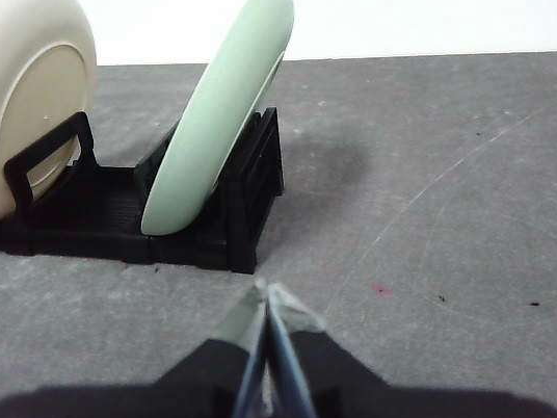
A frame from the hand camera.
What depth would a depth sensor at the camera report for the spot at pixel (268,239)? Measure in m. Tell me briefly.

The depth is 0.361 m.

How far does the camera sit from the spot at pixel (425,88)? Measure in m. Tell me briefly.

0.600 m or so.

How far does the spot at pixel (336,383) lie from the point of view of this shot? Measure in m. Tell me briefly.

Maybe 0.080 m.

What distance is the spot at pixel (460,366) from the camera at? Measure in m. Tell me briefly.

About 0.254 m.

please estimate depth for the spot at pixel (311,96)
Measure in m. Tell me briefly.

0.615 m.

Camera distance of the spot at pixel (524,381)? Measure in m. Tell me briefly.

I'd estimate 0.244 m.

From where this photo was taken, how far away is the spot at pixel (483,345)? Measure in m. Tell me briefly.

0.264 m, roughly.

